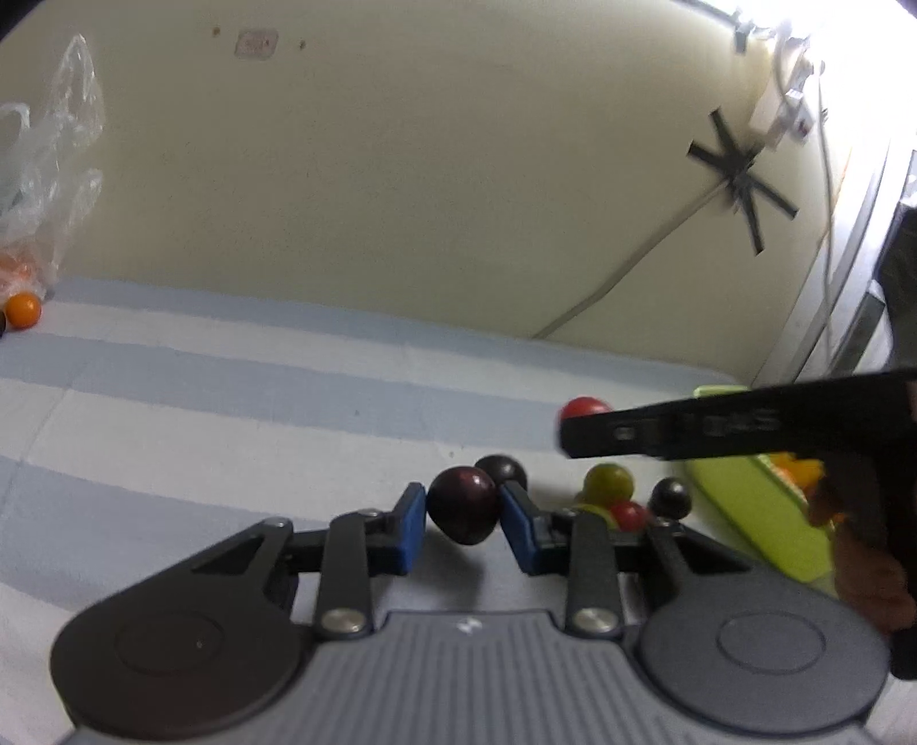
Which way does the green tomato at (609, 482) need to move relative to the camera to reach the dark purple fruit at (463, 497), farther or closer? closer
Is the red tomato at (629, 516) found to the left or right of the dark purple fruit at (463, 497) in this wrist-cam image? right
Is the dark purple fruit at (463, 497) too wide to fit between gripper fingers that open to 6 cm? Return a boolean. false
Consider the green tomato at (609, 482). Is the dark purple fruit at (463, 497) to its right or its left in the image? left
